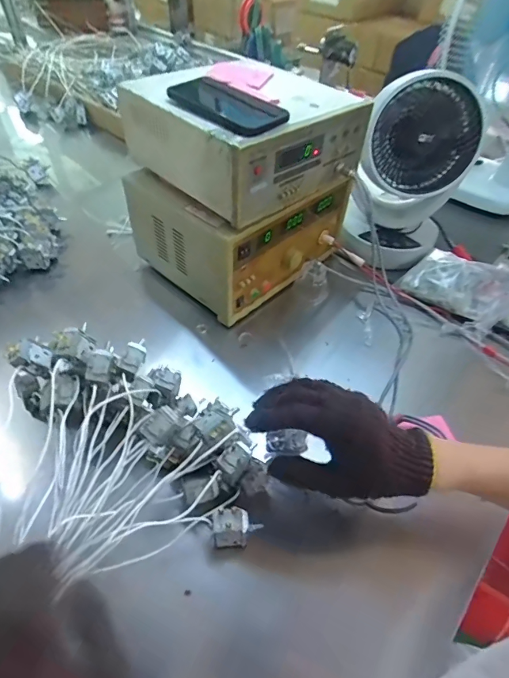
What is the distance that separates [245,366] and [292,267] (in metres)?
0.197

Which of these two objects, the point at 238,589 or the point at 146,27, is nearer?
the point at 238,589

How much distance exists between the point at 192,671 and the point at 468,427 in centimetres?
53.8

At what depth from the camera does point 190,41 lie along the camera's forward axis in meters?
1.605

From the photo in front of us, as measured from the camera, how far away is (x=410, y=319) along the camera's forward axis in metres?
0.706

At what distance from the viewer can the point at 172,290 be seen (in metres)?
0.736

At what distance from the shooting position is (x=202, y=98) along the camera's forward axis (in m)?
0.504

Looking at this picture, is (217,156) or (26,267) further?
(26,267)

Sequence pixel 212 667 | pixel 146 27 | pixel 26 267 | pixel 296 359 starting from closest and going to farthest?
pixel 212 667, pixel 296 359, pixel 26 267, pixel 146 27

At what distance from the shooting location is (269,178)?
51.9 cm

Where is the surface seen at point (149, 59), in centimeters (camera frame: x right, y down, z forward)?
(-31.0, -82.5, 116.5)

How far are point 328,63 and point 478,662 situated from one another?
4.936 ft

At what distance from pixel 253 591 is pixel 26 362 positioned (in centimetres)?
39.9

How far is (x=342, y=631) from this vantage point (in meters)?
0.477

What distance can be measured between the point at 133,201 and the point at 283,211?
9.76 inches

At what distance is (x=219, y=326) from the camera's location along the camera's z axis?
0.661m

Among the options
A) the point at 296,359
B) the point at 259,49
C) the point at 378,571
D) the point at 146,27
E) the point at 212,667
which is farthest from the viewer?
the point at 146,27

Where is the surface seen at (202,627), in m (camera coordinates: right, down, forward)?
(-0.061, 0.337, 0.462)

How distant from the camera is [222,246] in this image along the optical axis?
539 mm

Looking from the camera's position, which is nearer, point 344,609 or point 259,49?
point 344,609

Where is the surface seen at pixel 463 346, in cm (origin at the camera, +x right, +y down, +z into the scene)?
(35.6, 1.3, 67.1)

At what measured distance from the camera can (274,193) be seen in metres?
0.543

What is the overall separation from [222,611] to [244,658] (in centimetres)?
5.4
